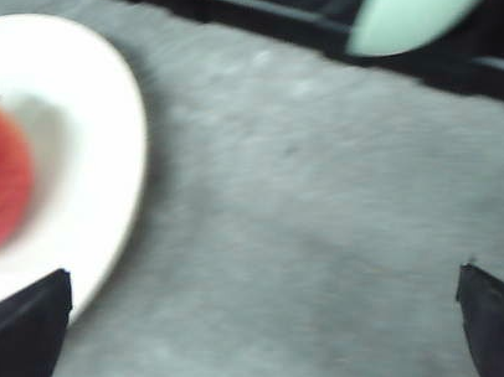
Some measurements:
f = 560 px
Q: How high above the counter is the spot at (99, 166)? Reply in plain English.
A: Measured up from the counter, the spot at (99, 166) is at 0.0 cm.
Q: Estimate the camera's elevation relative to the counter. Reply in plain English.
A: The lens's height over the counter is 22.5 cm.
